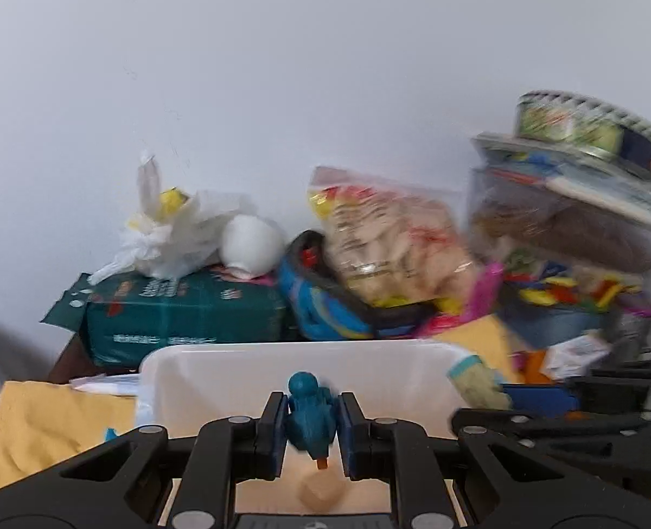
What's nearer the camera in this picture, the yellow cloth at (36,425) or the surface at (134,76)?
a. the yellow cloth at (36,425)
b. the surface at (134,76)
a
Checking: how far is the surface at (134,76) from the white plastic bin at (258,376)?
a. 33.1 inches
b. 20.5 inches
b
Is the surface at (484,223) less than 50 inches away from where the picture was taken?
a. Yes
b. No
a
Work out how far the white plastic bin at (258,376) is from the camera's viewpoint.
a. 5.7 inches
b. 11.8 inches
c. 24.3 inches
b
